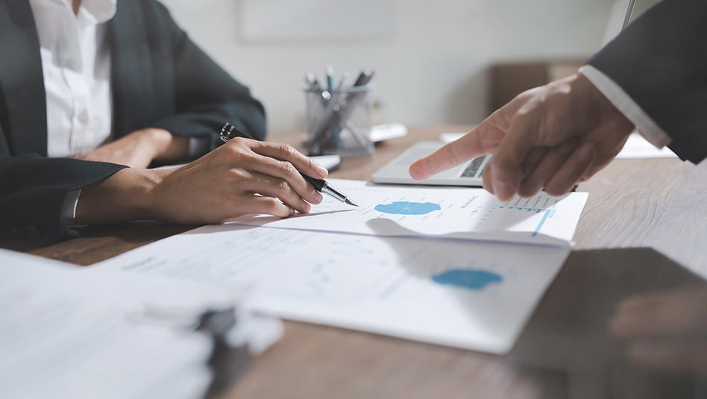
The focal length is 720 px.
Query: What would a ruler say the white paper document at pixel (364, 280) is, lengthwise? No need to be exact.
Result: Physically, the white paper document at pixel (364, 280) is about 27 cm in length.
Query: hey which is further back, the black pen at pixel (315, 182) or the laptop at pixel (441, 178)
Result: In terms of distance to the camera, between the black pen at pixel (315, 182) and the laptop at pixel (441, 178) the larger belongs to the laptop.
